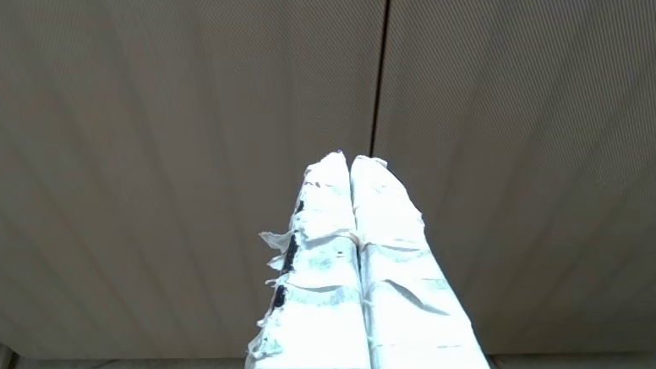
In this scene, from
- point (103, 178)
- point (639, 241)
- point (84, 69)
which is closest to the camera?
point (84, 69)

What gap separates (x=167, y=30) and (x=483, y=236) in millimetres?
309

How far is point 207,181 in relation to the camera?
39.4 cm

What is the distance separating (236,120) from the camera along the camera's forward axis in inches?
13.69

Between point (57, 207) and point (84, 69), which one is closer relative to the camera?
point (84, 69)

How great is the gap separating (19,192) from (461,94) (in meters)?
0.315

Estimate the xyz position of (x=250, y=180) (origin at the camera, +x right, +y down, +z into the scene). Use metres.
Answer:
(-0.056, -0.002, 0.397)

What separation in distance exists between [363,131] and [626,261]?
0.316 m

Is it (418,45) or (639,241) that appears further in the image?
(639,241)

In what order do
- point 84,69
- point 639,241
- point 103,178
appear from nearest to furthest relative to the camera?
point 84,69
point 103,178
point 639,241

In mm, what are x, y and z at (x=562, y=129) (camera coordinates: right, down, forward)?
(154, -36, 371)

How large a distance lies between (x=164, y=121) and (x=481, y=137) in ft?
0.680

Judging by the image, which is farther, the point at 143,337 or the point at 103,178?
the point at 143,337

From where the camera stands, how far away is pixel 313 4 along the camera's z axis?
0.937 ft

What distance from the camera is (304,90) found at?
331 millimetres

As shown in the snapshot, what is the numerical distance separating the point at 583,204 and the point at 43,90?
0.394 m

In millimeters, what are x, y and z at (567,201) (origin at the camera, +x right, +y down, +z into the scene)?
(186, 13, 436)

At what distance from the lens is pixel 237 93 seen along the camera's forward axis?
0.330m

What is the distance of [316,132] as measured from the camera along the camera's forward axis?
1.182 feet

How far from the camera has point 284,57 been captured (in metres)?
0.311

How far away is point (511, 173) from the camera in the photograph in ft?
1.331

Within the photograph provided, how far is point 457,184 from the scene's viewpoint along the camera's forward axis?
41.4cm
